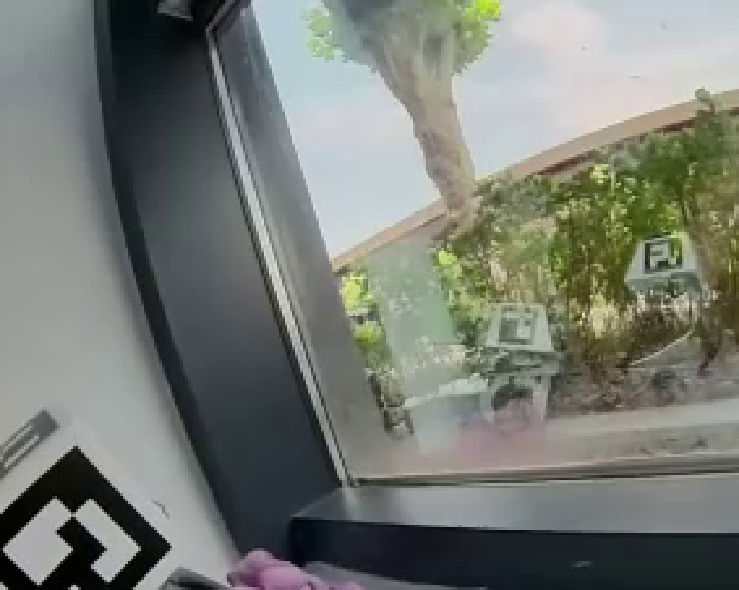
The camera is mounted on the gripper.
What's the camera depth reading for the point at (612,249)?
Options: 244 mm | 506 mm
244 mm

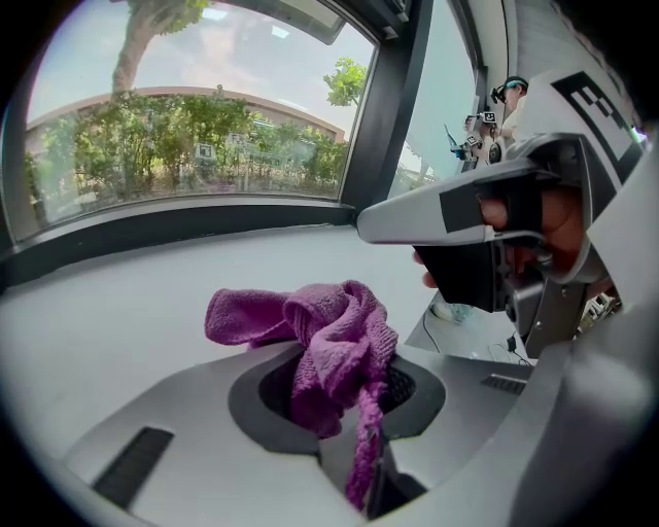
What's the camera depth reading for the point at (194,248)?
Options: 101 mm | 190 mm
190 mm

